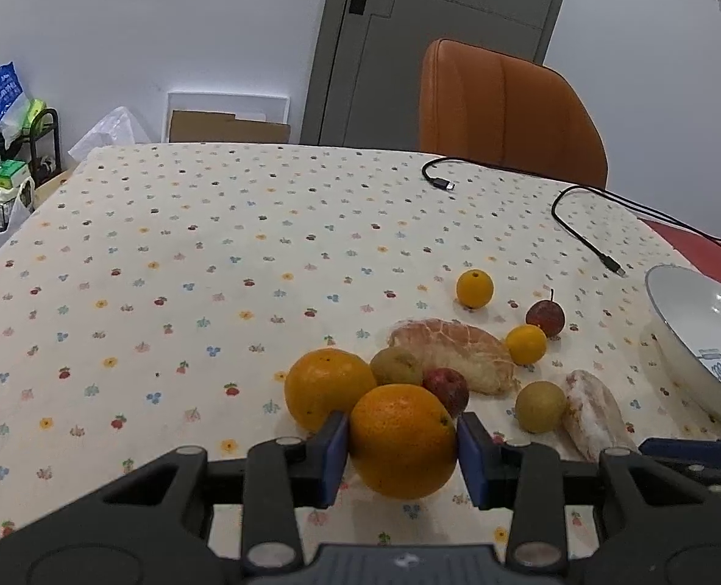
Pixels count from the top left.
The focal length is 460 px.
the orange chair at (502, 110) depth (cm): 71.2
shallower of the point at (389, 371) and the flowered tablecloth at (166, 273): point at (389, 371)
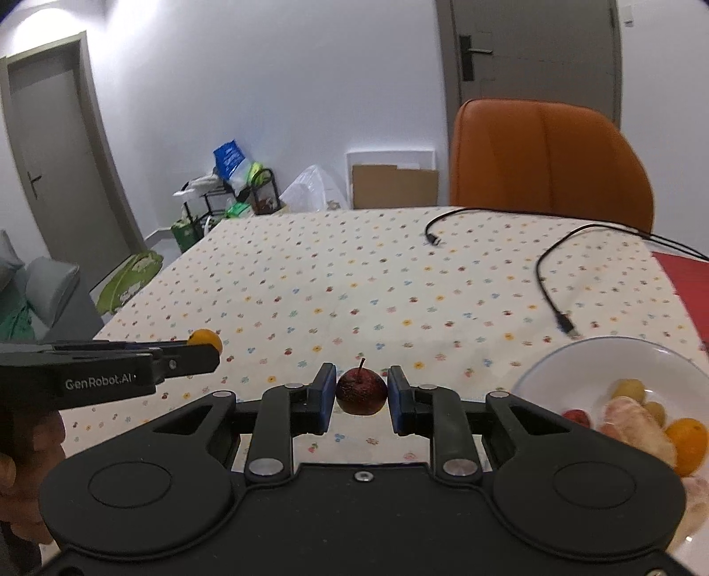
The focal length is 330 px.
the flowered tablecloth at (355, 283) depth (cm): 34.8
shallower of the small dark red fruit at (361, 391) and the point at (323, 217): small dark red fruit at (361, 391)
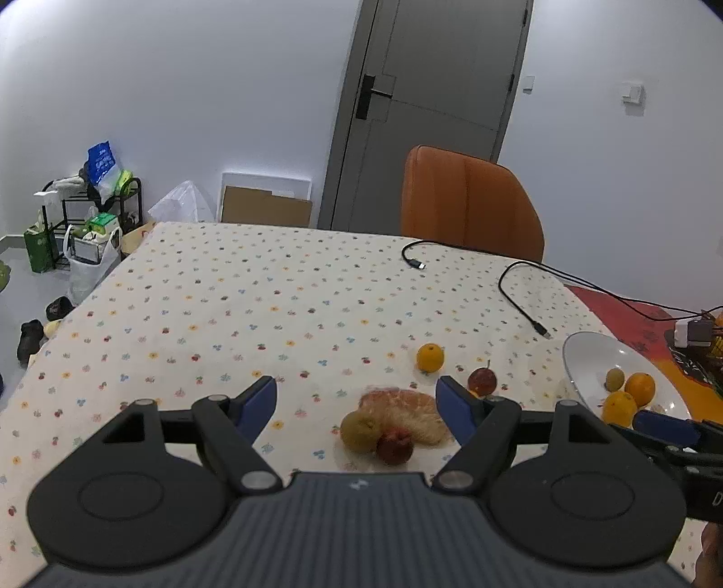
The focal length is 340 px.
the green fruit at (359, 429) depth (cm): 20.0
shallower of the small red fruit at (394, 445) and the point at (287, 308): small red fruit at (394, 445)
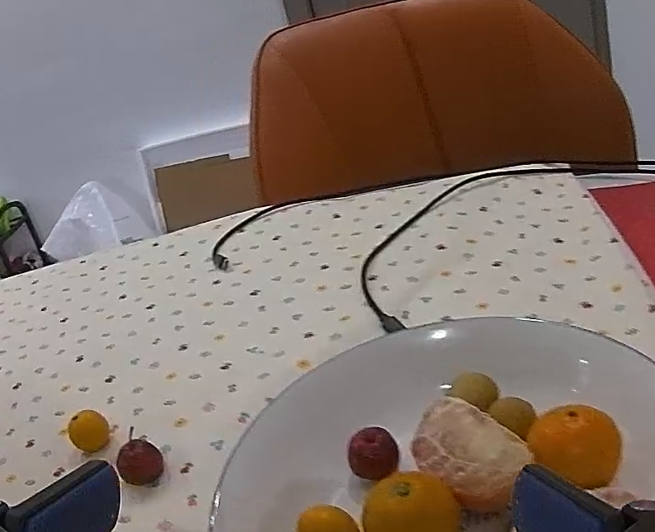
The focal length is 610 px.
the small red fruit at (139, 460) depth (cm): 30.4
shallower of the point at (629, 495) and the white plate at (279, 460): point at (629, 495)
